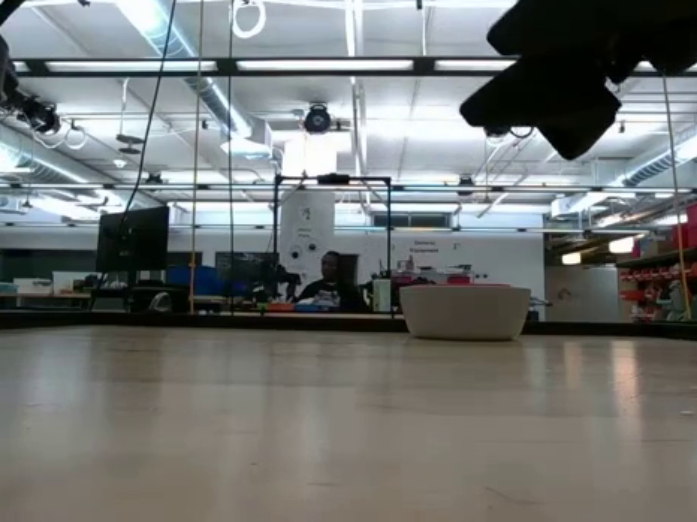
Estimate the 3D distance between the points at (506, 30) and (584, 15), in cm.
2.5
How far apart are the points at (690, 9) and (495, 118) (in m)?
0.073
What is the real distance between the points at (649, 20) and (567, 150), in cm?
10.9
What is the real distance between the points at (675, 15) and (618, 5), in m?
0.023
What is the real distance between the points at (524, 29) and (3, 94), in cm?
25.9
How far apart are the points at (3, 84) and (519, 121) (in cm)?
25.6
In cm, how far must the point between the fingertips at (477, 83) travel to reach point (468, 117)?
2.0
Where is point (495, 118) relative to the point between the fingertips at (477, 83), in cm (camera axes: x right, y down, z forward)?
1.2, 0.9, 1.9
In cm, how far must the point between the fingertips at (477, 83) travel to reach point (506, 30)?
2.5
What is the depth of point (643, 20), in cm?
16.6
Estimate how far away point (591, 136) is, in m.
0.255
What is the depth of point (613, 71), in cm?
23.4
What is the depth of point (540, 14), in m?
0.166
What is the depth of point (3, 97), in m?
0.257
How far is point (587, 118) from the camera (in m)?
0.227
